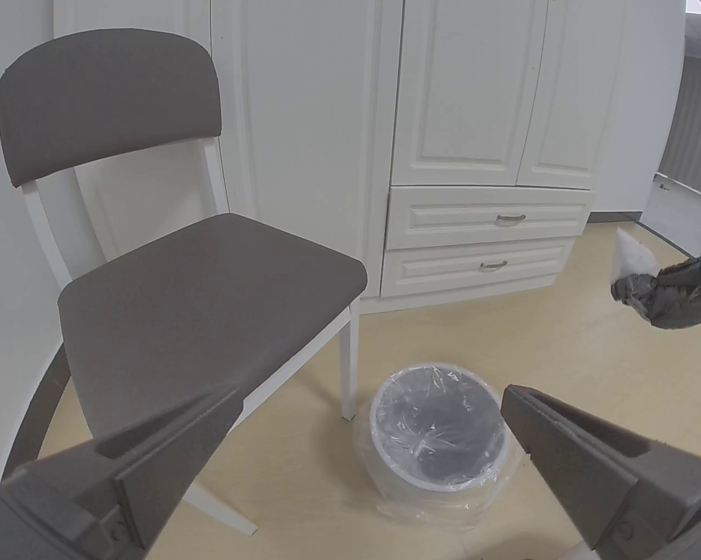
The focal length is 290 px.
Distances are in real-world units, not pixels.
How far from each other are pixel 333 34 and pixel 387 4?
133 mm

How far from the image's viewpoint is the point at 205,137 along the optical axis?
1.594 ft

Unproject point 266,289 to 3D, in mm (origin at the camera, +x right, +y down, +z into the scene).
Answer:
(-109, 13, 371)

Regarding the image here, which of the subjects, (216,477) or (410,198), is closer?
(216,477)

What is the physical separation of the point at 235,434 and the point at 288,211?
0.558 metres

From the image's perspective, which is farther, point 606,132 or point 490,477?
point 606,132

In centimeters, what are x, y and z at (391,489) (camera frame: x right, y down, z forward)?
(6.0, 33.3, 40.0)

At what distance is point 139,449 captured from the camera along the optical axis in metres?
0.053

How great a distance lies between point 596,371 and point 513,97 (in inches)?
34.24

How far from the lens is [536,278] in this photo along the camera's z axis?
1026 millimetres

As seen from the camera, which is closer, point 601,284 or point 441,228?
point 441,228

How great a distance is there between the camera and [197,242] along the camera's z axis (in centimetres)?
46.4

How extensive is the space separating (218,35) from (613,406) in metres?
1.360

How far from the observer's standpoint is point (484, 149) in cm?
66.9

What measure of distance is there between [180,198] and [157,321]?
1.399 feet

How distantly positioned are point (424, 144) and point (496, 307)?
66.4 cm

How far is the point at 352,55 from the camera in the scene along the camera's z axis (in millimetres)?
494

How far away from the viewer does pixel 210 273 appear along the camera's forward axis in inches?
15.47

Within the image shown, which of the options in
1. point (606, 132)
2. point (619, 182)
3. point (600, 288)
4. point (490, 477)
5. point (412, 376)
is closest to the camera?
point (490, 477)

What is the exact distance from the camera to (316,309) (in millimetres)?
346

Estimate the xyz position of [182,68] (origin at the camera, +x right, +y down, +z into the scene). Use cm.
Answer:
(-30.4, -36.2, 38.5)

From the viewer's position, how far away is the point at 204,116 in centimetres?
45.6

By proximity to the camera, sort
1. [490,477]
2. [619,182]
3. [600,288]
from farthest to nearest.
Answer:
1. [619,182]
2. [600,288]
3. [490,477]
